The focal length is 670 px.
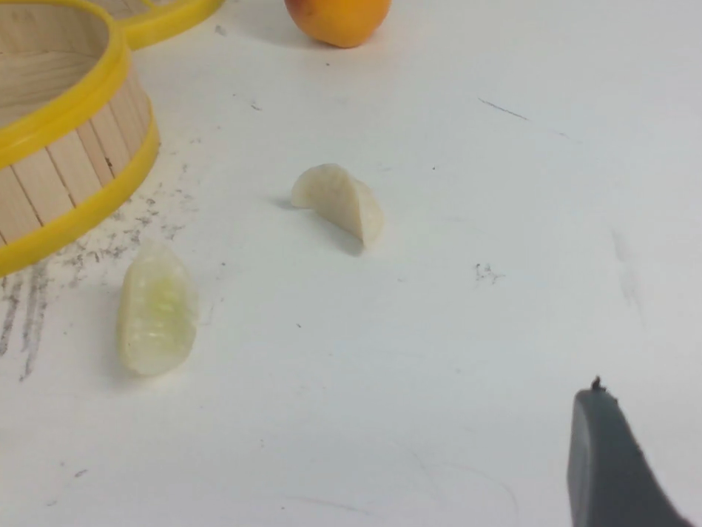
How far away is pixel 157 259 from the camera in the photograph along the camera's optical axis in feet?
0.999

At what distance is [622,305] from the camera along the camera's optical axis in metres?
0.287

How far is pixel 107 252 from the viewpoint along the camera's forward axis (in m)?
0.355

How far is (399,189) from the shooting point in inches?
14.52

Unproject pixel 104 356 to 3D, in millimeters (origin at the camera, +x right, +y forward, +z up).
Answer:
(-107, 303, -41)

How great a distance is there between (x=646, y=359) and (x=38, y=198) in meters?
0.292

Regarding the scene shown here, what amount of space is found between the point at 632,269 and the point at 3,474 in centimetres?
27.5

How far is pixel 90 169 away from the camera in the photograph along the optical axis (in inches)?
14.26

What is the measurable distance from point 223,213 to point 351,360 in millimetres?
130

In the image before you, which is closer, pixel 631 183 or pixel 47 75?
pixel 631 183

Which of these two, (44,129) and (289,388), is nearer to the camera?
(289,388)

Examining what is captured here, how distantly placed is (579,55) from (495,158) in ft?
0.456

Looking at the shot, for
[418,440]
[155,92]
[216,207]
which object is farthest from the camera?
[155,92]

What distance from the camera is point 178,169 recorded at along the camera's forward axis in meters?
0.406

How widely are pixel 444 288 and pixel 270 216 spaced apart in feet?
0.355

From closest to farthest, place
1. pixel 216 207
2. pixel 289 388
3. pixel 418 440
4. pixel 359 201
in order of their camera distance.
pixel 418 440 < pixel 289 388 < pixel 359 201 < pixel 216 207

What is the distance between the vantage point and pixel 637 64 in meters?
0.443

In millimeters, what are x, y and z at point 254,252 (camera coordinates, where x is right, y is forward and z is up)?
(-48, 343, 6)

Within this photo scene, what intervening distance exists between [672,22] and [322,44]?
26.0cm

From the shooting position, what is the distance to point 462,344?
11.08 inches

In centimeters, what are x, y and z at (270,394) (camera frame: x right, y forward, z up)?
(-3.3, 27.5, -5.3)

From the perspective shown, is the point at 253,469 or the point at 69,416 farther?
the point at 69,416

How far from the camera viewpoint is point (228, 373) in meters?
0.286
